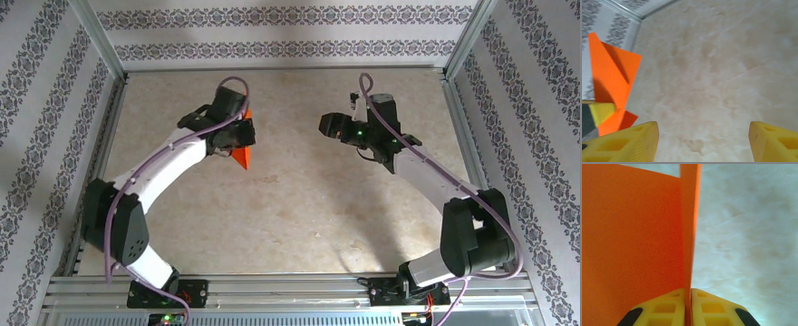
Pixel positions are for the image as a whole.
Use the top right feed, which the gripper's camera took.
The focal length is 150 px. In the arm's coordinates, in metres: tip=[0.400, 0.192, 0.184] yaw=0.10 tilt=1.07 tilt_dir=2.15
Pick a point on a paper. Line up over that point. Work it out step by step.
Paper: pixel (612, 71)
Going straight down, the gripper lands at: (781, 135)
Gap right in the picture ≈ -0.188 m
Gap up in the picture ≈ 0.098 m
Picture right, in the arm's axes = (cos(yaw), sin(yaw)) = (cos(0.10), sin(0.10)) = (0.995, 0.100)
Picture up, in the arm's axes = (-sin(yaw), cos(yaw)) = (-0.100, 0.995)
Move = gap right × picture right + gap up × picture up = -0.188 × (0.995, 0.100) + 0.098 × (-0.100, 0.995) = (-0.197, 0.079) m
Goal = tip + move = (0.400, 0.192) + (-0.197, 0.079) = (0.203, 0.271) m
Distance to move = √((-0.197)² + 0.079²) = 0.212 m
Lined up to begin with (within 0.02 m)? 0.212 ≥ 0.02, so no
